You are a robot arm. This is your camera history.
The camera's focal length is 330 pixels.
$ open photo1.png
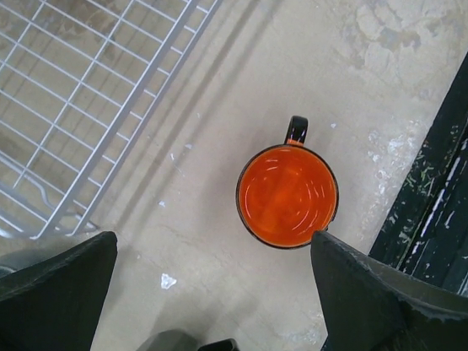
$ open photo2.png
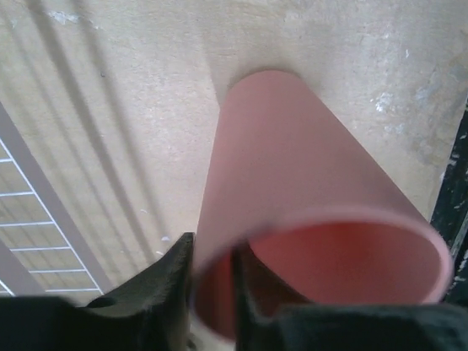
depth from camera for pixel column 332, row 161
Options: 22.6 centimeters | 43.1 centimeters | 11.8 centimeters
11.8 centimeters
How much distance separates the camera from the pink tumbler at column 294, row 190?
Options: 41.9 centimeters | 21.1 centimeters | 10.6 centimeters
10.6 centimeters
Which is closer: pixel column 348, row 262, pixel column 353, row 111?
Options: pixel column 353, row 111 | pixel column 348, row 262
pixel column 348, row 262
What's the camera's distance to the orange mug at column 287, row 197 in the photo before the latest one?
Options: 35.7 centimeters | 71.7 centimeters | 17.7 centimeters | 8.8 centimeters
35.7 centimeters
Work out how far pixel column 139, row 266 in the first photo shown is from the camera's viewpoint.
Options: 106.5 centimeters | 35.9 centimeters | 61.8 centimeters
35.9 centimeters
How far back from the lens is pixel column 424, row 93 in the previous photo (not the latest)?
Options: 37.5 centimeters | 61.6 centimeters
37.5 centimeters
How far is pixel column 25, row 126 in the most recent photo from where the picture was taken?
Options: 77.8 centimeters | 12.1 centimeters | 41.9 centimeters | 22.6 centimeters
22.6 centimeters
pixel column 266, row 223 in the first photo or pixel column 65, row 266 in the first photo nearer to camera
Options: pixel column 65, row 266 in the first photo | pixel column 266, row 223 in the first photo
pixel column 65, row 266 in the first photo
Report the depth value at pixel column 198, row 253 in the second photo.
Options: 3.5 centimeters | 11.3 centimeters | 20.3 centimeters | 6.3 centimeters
11.3 centimeters
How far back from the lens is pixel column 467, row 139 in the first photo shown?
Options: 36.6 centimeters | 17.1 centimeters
36.6 centimeters
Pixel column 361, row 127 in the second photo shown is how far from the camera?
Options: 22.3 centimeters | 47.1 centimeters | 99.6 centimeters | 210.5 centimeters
22.3 centimeters
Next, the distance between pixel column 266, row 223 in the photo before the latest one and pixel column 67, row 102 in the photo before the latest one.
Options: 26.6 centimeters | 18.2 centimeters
26.6 centimeters
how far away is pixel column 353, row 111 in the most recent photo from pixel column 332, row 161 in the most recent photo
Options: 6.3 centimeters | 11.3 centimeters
11.3 centimeters
